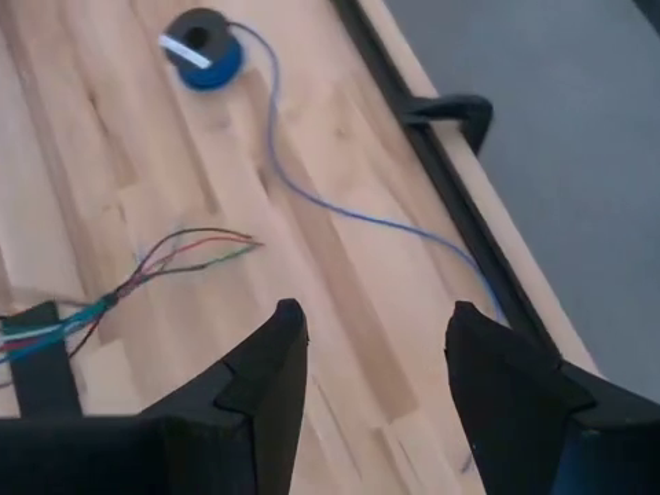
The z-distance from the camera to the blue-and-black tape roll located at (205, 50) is 414 millimetres.
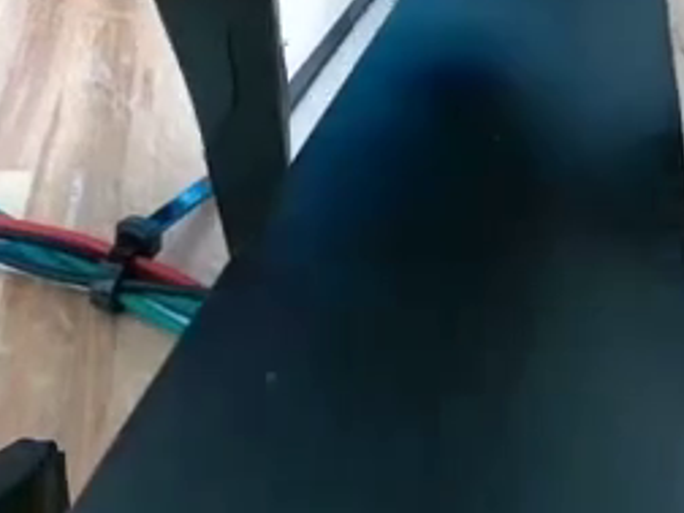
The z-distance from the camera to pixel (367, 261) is 104 millimetres.
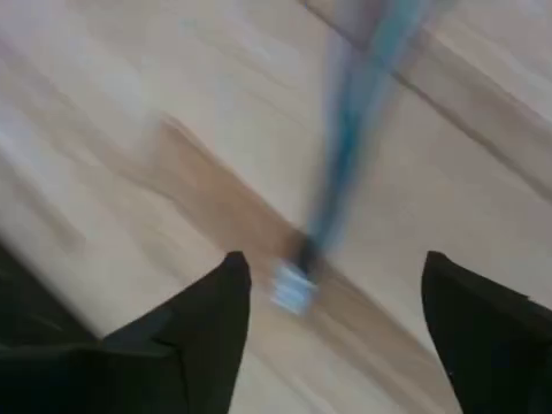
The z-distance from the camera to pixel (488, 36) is 113 millimetres.
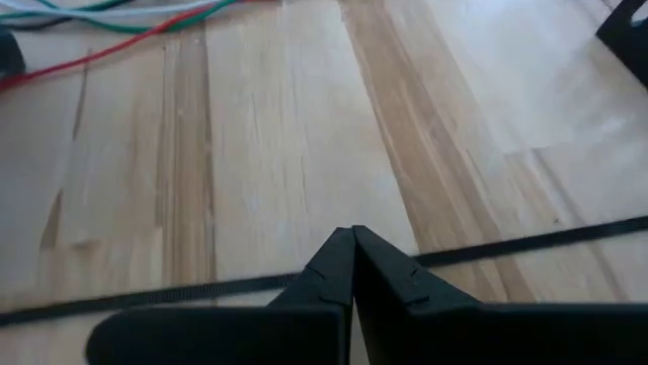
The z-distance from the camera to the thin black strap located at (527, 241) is 114 millimetres.
